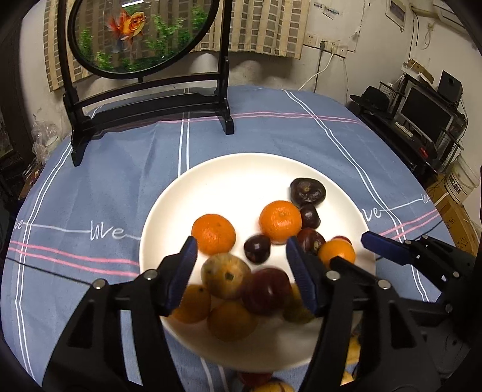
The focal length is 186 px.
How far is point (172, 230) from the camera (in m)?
0.192
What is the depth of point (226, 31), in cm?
25.7
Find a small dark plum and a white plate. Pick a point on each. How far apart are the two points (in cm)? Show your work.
Small dark plum: pixel (257, 249), depth ≈ 17.0 cm
White plate: pixel (241, 160), depth ≈ 25.0 cm
Offset in the image plane ≈ 9.8 cm
Depth offset = 25.0 - 17.0 = 8.0 cm
Distance = sqrt(offset in the image plane^2 + depth offset^2) = sqrt(9.8^2 + 8.0^2) = 12.7 cm
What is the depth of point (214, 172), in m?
0.239
